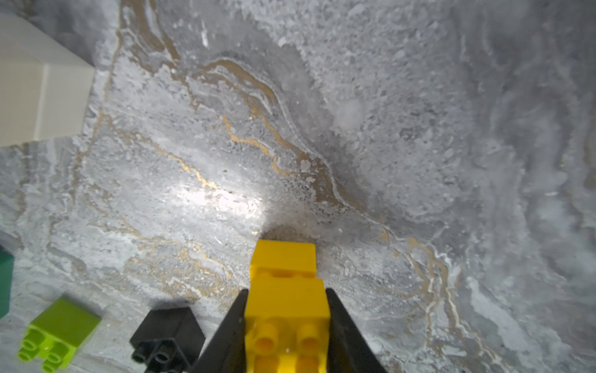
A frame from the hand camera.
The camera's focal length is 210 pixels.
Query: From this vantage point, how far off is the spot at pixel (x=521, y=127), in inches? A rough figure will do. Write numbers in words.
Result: Three inches.
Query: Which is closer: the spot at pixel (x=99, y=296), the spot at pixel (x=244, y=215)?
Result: The spot at pixel (x=244, y=215).
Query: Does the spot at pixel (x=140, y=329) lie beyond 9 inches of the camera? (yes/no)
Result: No.
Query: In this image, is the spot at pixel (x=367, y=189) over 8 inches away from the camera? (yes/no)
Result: No.
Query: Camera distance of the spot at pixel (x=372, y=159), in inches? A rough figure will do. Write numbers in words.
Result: Four inches.
